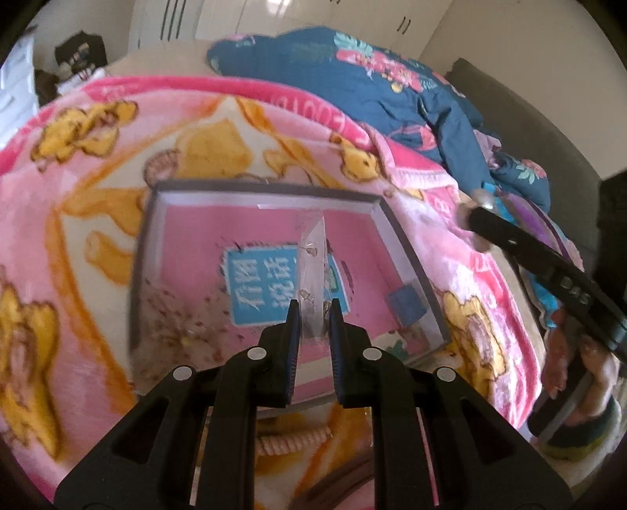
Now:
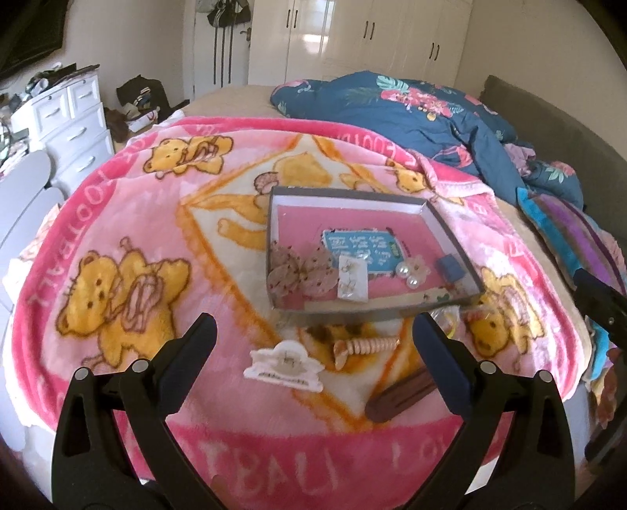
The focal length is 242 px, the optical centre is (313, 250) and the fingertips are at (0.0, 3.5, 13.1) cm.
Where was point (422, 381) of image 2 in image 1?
[360, 473]
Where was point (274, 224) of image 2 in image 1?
[155, 241]
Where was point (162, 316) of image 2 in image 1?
[36, 393]
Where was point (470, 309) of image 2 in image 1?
[432, 366]
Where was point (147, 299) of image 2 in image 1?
[22, 365]
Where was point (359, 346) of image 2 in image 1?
[272, 447]
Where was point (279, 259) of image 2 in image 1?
[150, 316]
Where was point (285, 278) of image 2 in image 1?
[156, 360]
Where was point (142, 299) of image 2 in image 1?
[19, 364]
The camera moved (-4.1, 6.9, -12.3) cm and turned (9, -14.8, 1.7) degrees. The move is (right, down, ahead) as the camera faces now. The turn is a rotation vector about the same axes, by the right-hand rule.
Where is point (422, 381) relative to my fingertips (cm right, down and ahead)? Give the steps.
Match in image 1: (360, 473)
Lens distortion: too large to triangulate
Estimated depth: about 21.5 cm
Right of the camera: about 11.9 cm
Down from the camera: about 14.2 cm
Offset = (right, down, depth) - fingertips = (11.9, 14.2, 21.5) - (0.0, 3.5, 13.1) = (11.9, 10.7, 8.4) cm
Is that point where the fingertips would close? no
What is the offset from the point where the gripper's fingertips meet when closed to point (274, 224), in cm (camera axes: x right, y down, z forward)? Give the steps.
Match in image 1: (155, 241)
Lens distortion: significant, but it mostly cancels in the depth
With the camera's turn undone = (155, 241) rotated by (-9, 14.8, -1.7) degrees = (232, 281)
Disparity in y = 281 - 224 = 57 px
Pixels from centre = 281 - 250 = 31 px
Depth = (focal length * move down - pixels from centre * move ahead) / disparity = (242 * 6.9 - 31 * (-12.3)) / 57 = (1669.8 - (-381.3)) / 57 = 2051.1 / 57 = 36.0 cm
Right of the camera = (x - centre x) * depth / focal length = (274 - 313) * 36.0 / 242 = -5.8 cm
Down from the camera = (y - centre y) * depth / focal length = (224 - 250) * 36.0 / 242 = -3.9 cm
Offset = (right, down, depth) - fingertips = (-5.8, -3.9, 36.0) - (0.0, 3.5, 13.1) = (-5.8, -7.4, 22.9) cm
Is that point where the fingertips would close? no
